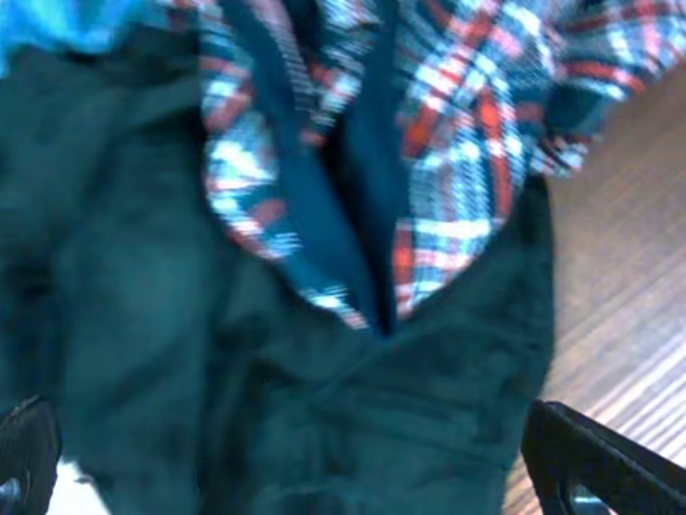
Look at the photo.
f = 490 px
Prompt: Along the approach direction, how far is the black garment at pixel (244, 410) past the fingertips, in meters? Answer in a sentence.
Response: In the pointing direction, the distance still to close between the jaws and the black garment at pixel (244, 410) is 0.08 meters.

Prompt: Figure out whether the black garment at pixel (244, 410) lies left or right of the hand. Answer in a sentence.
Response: Measured against the claw, the black garment at pixel (244, 410) lies left.

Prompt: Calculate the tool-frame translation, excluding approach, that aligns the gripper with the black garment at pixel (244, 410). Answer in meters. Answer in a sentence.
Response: The alignment correction needed for the black garment at pixel (244, 410) in the end effector's frame is 0.02 meters left and 0.07 meters down.

